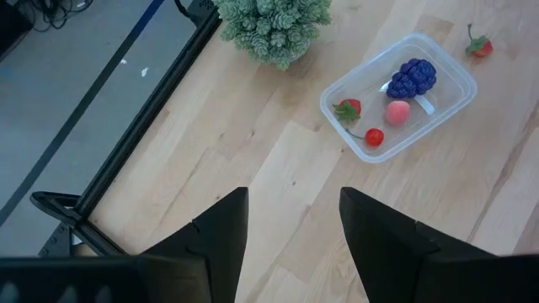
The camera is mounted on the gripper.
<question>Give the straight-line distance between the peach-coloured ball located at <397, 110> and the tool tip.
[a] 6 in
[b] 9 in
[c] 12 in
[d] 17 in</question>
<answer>c</answer>
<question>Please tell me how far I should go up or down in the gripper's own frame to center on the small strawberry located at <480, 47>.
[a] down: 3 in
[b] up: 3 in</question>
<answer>b</answer>
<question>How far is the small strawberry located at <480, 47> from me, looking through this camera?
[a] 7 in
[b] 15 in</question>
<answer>b</answer>
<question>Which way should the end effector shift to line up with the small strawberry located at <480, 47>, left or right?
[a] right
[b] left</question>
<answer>a</answer>
